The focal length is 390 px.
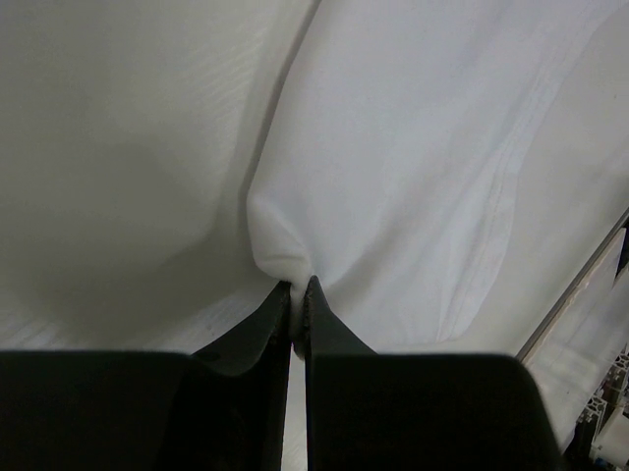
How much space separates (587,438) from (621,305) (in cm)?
37.4

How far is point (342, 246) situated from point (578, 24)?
0.699 feet

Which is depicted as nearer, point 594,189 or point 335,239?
point 335,239

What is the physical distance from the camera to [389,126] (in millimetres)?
166

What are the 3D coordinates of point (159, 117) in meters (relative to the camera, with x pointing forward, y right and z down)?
(0.110, -0.044, -0.035)

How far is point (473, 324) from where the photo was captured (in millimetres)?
295

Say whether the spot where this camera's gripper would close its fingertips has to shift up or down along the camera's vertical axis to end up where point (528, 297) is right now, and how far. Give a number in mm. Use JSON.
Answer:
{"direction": "down", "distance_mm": 38}

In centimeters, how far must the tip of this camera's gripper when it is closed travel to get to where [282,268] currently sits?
0.8

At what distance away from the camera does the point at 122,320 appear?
4.88 inches

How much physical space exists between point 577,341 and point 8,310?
615 millimetres

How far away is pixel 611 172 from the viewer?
38.0cm

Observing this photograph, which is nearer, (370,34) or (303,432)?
(303,432)

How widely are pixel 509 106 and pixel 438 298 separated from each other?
121mm

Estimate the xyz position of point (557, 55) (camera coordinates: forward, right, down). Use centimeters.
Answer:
(23.3, 14.8, -11.2)

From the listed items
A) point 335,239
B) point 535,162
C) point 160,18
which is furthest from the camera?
point 535,162

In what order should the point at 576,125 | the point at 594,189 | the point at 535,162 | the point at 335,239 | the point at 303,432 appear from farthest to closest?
the point at 594,189
the point at 576,125
the point at 535,162
the point at 335,239
the point at 303,432

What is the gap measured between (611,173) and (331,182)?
0.37 metres

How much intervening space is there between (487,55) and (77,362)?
21.7 centimetres

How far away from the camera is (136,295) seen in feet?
0.41

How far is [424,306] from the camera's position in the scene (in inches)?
9.20

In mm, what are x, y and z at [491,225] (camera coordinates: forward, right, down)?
(254, 117, -9)

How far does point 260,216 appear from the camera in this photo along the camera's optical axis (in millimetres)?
138

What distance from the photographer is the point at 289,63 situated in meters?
0.13

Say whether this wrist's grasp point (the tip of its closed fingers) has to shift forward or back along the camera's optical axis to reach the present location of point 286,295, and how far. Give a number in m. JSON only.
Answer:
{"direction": "back", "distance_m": 0.028}

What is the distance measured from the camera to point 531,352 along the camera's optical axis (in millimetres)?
400

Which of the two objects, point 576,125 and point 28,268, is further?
point 576,125

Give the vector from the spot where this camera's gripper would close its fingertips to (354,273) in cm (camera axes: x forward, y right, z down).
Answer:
(3.3, 2.5, -0.1)
